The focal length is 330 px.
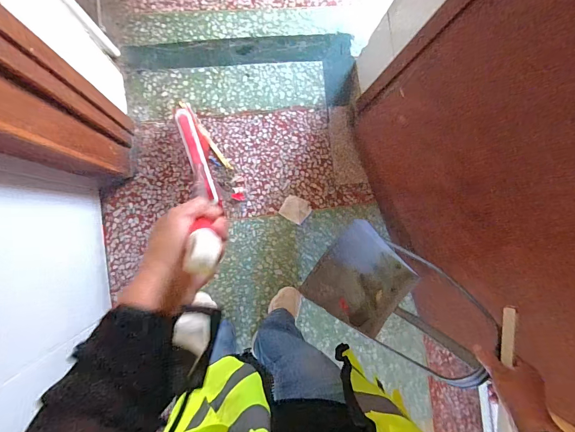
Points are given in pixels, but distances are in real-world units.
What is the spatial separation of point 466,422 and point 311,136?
1.174 meters

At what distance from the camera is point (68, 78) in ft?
2.287

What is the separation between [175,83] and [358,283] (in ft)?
2.919

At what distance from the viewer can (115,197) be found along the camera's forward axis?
1067mm

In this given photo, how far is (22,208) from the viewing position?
0.770 meters

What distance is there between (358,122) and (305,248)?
47.8 cm

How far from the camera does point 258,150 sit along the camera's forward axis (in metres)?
1.133

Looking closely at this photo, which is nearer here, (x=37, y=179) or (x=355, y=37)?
(x=37, y=179)

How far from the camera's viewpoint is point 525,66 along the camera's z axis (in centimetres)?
48.7

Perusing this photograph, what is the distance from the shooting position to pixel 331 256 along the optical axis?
104.6 centimetres

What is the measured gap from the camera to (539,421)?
1.268 ft

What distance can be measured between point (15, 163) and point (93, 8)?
634mm

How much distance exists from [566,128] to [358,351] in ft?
3.103

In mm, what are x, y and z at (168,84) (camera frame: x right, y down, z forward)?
(-394, -438, 1099)

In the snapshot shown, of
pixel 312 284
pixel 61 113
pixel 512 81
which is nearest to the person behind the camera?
pixel 512 81

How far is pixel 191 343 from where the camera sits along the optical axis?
268 mm

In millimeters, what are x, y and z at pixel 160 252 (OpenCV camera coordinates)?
(-114, 33, 303)

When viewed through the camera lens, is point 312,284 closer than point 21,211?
No

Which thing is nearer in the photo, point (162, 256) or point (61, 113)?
point (162, 256)

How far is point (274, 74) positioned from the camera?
3.714 ft

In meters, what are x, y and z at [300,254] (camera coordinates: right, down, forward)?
(0.046, 0.133, 1.149)

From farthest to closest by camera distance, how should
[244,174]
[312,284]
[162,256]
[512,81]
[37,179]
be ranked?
[244,174] → [312,284] → [37,179] → [512,81] → [162,256]

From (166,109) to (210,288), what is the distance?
60.8 cm
